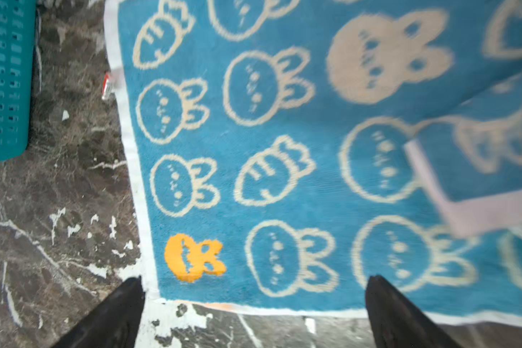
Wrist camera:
1. how far till the fingertips are even with the blue towel at (291, 55)
A. 116 millimeters
B. 66 millimeters
A. 116 millimeters
2. how far should the hand go to the side and up or down to be in front of the blue towel at (291, 55)
A. 29 millimeters right, 68 millimeters down
B. 29 millimeters left, 68 millimeters up
C. 29 millimeters right, 68 millimeters up
D. 29 millimeters left, 68 millimeters down
C. 29 millimeters right, 68 millimeters up
